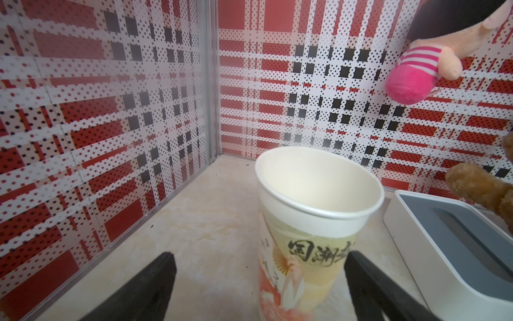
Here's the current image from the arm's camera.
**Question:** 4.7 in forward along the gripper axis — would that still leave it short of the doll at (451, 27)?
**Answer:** yes

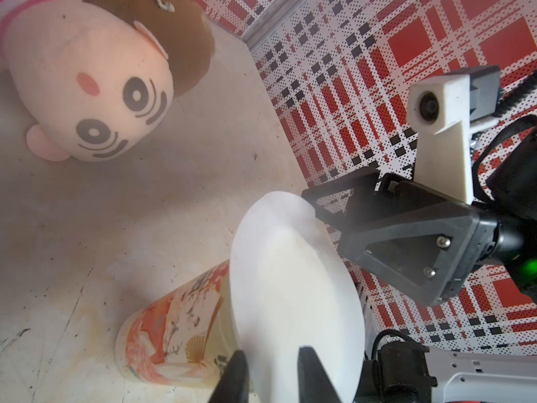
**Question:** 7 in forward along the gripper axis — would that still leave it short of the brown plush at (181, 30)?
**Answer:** yes

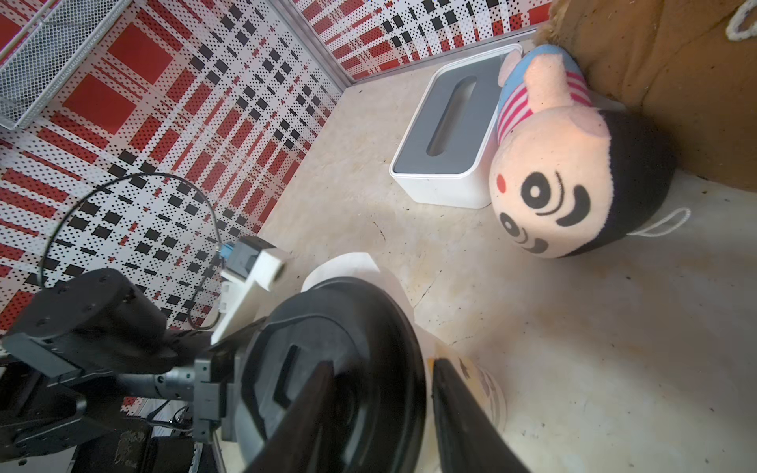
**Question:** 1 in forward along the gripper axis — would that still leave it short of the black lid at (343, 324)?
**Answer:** no

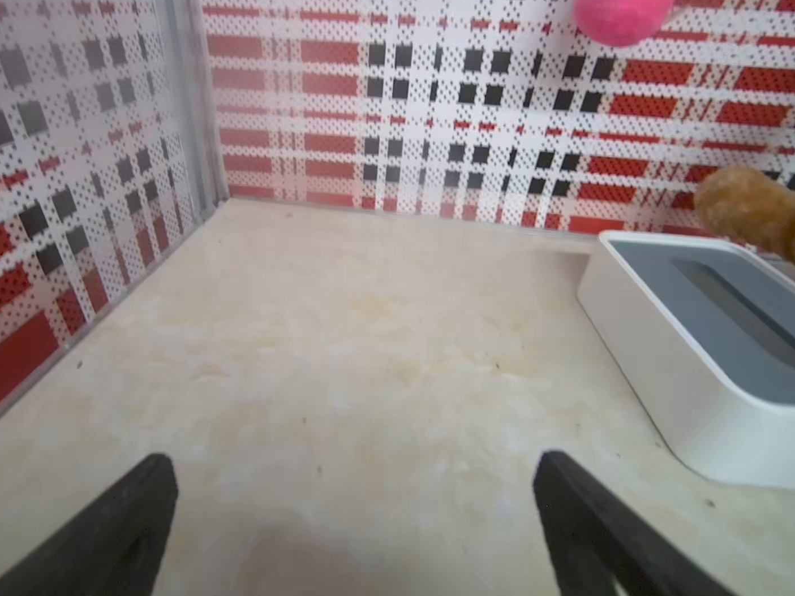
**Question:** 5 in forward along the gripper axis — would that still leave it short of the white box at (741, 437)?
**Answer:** no

